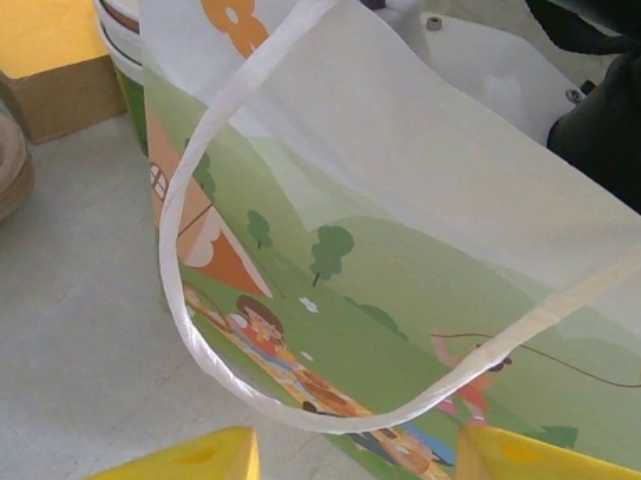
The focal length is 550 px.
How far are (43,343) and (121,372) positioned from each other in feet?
0.153

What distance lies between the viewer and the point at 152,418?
12.07 inches

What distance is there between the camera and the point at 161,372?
0.320 meters

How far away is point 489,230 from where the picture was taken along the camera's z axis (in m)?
0.113

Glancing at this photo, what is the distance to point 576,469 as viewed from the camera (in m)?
0.070

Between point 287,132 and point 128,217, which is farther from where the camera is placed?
point 128,217

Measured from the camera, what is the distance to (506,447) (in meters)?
0.078

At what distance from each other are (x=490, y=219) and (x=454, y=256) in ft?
0.053

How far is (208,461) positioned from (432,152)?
0.070 m

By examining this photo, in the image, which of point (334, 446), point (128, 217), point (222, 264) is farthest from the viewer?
point (128, 217)

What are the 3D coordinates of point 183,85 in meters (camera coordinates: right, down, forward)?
(-0.038, -0.044, 0.156)

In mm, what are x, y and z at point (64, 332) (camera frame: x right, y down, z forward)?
(-148, 54, 321)

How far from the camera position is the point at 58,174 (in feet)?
1.218

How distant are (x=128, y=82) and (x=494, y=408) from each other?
0.843ft

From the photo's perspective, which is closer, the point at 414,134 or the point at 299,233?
the point at 414,134

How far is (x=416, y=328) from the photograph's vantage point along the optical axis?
15.7 cm

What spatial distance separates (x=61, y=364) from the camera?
312mm

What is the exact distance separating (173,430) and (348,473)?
10.2 centimetres

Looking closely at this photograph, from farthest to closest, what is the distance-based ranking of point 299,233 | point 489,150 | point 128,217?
point 128,217 → point 299,233 → point 489,150

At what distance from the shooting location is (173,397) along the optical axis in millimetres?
314

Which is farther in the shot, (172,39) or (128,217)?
(128,217)

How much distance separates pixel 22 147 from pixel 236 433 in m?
0.284

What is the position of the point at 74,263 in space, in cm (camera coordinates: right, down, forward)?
(-15.2, 1.5, 34.3)
